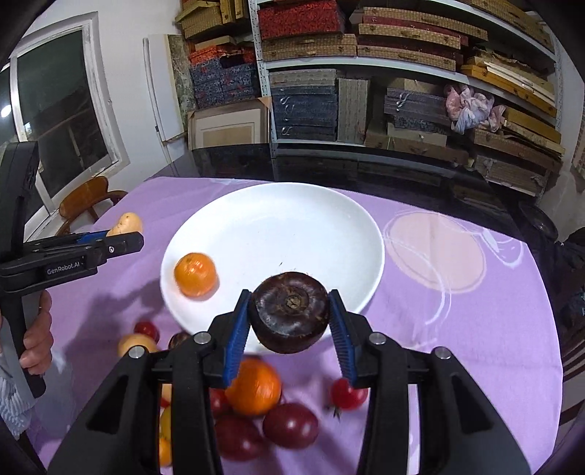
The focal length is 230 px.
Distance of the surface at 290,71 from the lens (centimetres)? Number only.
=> 103.4
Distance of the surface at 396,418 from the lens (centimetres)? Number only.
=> 4.0
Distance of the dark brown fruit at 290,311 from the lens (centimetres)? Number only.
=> 10.5
